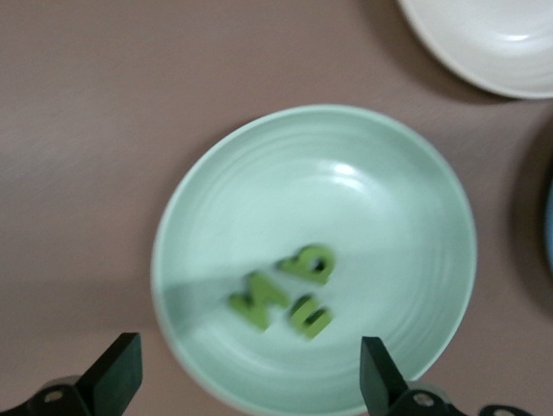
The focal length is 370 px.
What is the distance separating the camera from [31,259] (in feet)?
0.77

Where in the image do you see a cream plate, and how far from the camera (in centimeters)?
(503, 26), 24.0 centimeters

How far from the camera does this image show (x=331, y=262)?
24.4cm

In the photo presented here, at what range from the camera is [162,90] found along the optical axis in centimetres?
22.7

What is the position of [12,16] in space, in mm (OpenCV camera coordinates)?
(-151, -109, 212)

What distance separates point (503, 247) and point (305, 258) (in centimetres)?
14.7

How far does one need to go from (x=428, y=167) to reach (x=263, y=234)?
0.363ft

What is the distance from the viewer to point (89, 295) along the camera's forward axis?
241 millimetres

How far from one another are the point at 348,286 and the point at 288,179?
0.08 metres

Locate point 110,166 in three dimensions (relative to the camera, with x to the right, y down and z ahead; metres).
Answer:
(-0.103, -0.026, 0.230)

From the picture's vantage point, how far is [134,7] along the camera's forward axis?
8.59 inches

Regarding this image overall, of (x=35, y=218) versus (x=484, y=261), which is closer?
(x=35, y=218)

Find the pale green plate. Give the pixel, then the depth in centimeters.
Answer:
[368, 180], 24.1 centimeters

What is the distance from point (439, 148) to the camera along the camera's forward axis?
0.823ft

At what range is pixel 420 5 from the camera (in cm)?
22.3

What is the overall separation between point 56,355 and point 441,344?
25.5 cm

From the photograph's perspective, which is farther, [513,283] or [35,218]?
[513,283]

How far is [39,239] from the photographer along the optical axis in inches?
9.13
